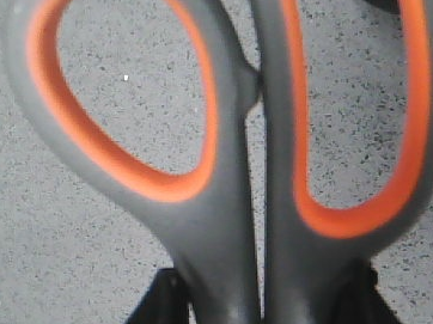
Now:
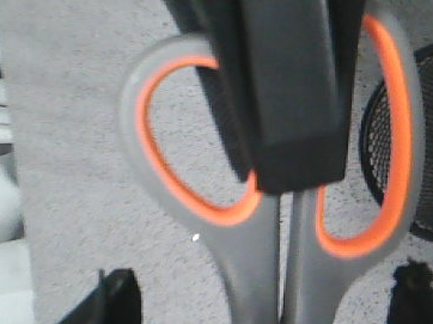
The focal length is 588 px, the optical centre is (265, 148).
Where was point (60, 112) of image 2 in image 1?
out of view
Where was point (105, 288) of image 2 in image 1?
on the gripper
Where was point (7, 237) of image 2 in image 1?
out of view
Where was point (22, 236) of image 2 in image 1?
out of view
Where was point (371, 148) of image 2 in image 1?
out of view
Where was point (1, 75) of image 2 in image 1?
out of view
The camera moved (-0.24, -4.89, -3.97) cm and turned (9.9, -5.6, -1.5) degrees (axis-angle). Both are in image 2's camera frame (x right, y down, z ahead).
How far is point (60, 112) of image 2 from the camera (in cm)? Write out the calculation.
Same point in image 1: out of view, so can't triangulate
Estimated depth ~ 58.9 cm
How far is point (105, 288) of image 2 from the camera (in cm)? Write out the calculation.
Same point in image 1: it moves with the camera, so can't triangulate
Estimated depth ~ 10.2 cm
